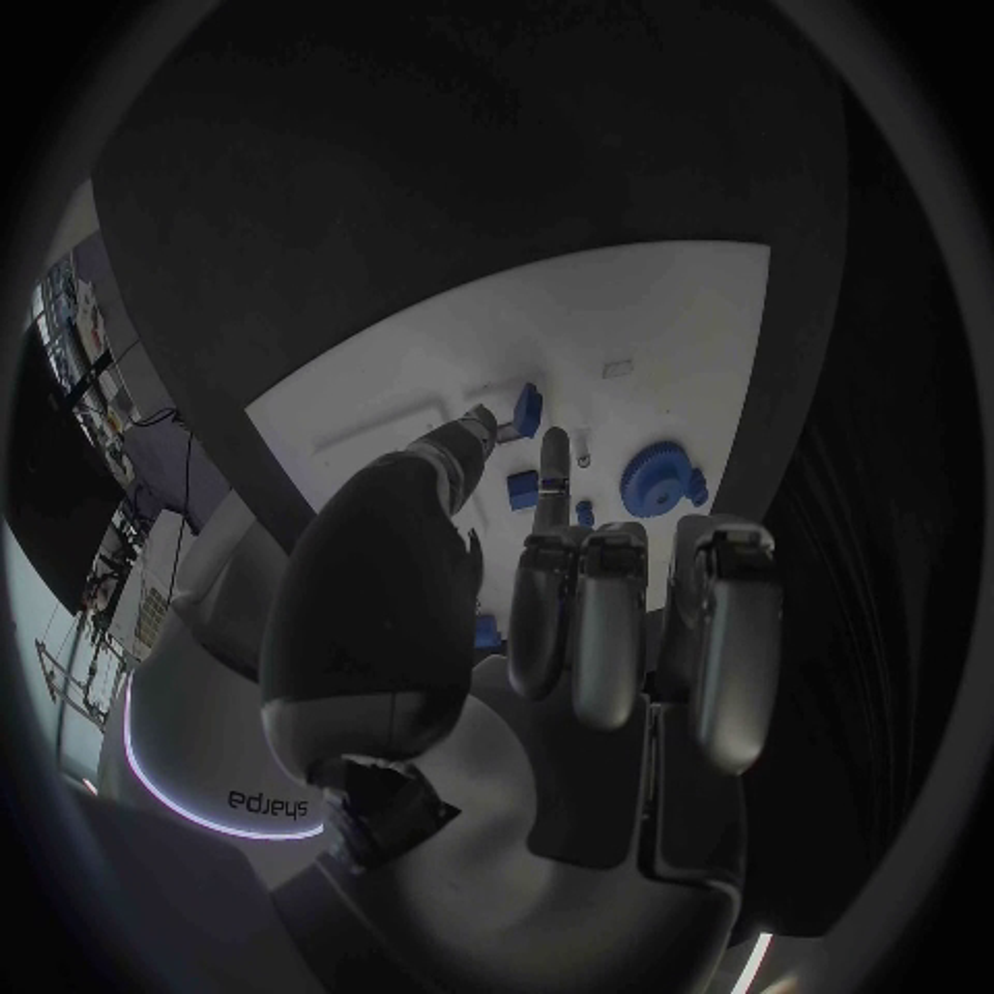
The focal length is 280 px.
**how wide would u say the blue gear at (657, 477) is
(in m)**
Approximately 0.058 metres.

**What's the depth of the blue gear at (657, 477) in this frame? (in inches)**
The blue gear at (657, 477) sits about 7.5 inches away.

